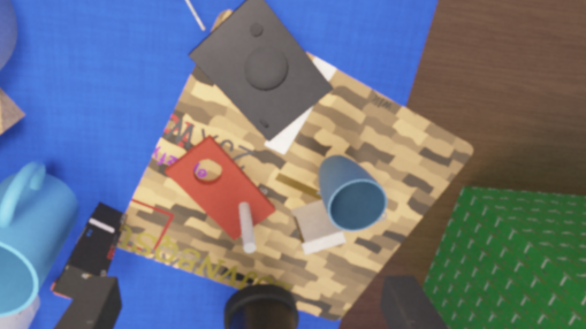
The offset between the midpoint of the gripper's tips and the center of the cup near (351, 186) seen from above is 13.8 cm.
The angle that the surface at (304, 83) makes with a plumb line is 90 deg.
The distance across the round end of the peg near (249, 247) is 1.1 cm.
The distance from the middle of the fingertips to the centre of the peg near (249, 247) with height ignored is 11.9 cm.
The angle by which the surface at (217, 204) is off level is 0 deg.
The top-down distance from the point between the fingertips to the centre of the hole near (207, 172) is 8.1 cm.
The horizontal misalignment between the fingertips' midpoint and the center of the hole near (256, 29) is 5.9 cm.
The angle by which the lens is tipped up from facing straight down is 27 deg.
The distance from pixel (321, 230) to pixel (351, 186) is 5.8 cm.
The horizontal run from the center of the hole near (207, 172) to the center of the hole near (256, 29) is 13.9 cm.
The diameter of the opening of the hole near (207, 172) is 2.8 cm.
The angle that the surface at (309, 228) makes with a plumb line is 0 deg.
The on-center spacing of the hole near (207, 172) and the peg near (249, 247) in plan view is 5.3 cm.
